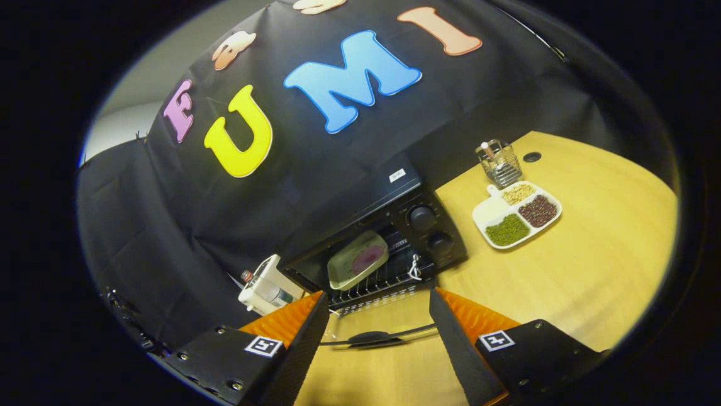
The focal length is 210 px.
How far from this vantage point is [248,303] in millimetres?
450

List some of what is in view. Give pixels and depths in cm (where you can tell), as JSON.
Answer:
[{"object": "table", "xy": [599, 250]}, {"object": "wire holder", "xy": [499, 162]}, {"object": "white toaster", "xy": [264, 284], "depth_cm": 41.8}, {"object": "black electric oven", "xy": [385, 238]}]

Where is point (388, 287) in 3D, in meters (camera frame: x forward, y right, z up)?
(0.331, 0.049, -0.175)

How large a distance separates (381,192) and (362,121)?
0.999 feet

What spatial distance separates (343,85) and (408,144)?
0.884 ft

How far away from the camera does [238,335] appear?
0.203ft

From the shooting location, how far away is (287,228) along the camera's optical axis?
2.366ft

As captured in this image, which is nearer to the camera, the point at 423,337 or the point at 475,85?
the point at 423,337

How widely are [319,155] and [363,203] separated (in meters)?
0.318

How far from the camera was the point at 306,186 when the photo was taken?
632 mm

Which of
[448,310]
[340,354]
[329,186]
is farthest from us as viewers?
[329,186]

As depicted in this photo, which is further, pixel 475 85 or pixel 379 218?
pixel 475 85

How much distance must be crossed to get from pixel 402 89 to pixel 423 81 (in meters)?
0.068

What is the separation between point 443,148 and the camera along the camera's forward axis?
51.6 centimetres

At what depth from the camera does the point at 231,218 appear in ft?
2.370

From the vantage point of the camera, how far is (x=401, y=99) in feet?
1.552

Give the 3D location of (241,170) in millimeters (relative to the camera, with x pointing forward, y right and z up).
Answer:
(635, -436, 136)

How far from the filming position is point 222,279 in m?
0.724
